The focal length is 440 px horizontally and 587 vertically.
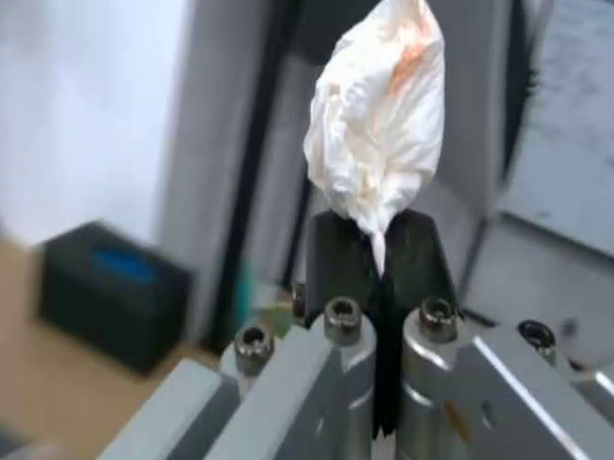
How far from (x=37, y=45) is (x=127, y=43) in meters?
0.170

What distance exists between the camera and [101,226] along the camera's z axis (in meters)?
0.758

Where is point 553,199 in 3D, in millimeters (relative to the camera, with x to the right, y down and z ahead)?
(1419, -132, 2474)

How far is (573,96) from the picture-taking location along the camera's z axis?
2.321 meters

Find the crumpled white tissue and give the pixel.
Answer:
(382, 117)

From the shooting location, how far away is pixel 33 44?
72.4 cm

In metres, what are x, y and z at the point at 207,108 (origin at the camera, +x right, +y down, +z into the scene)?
(-0.189, -0.176, 0.848)

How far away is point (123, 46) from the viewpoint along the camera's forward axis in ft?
2.238

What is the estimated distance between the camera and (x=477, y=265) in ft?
9.294

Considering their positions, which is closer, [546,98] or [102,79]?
[102,79]

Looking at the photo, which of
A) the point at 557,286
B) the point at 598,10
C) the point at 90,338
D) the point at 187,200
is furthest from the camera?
the point at 557,286

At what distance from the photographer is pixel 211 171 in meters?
0.938

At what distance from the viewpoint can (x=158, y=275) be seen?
0.730 metres

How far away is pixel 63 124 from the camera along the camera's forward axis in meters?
0.737

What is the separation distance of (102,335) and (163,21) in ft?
1.179

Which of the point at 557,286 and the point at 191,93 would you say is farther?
the point at 557,286

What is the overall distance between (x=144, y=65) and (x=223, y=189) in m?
0.357

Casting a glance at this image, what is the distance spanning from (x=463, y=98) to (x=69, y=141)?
1.228 meters
